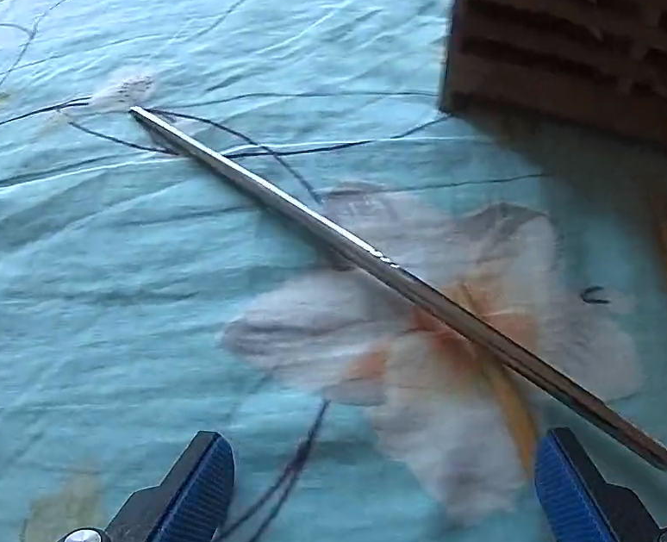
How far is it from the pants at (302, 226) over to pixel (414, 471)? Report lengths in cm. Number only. Not in the image
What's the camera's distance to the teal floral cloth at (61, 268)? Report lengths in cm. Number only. 15.3
